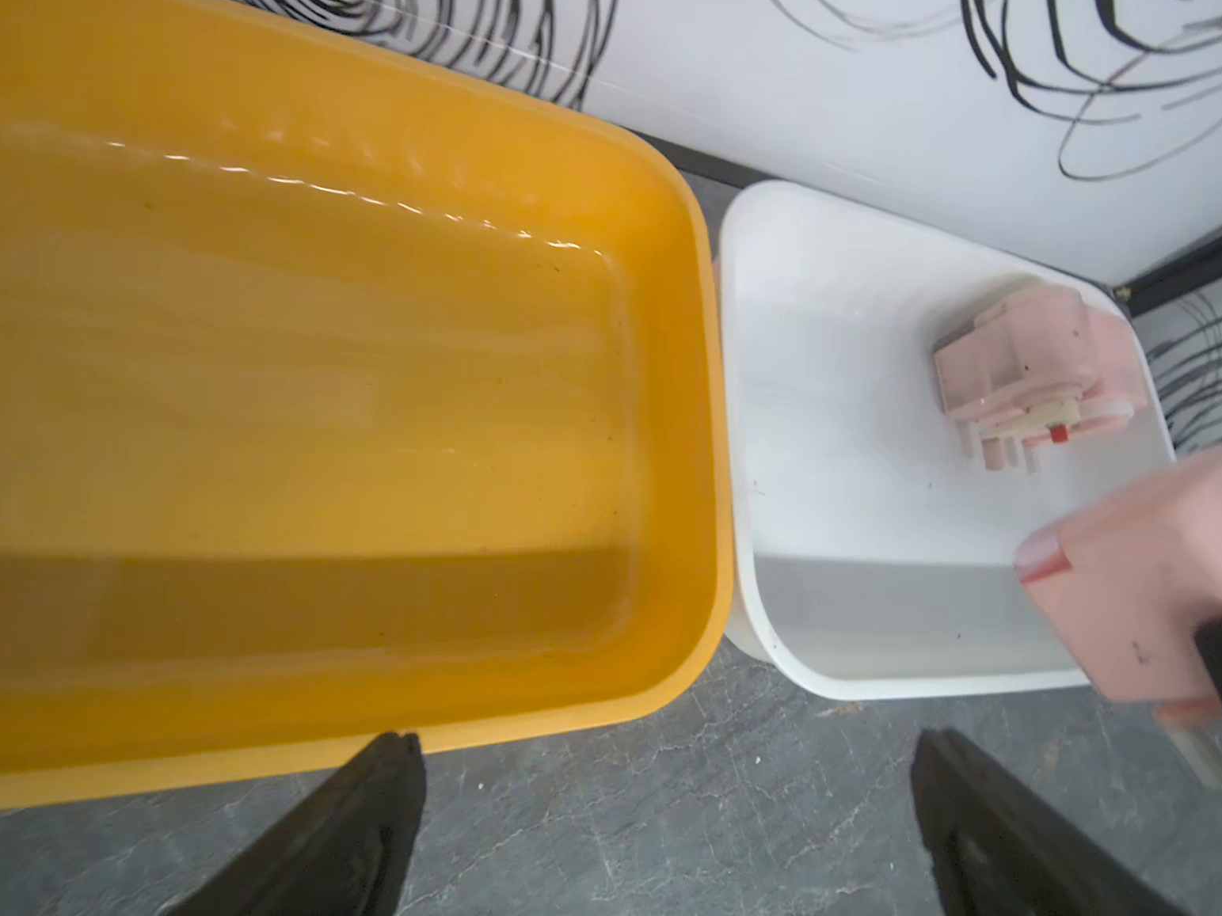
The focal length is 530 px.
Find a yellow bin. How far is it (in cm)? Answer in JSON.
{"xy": [318, 438], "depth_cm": 23.5}
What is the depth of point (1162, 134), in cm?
41.5
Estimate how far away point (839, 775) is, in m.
0.292
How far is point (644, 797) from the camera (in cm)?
25.1
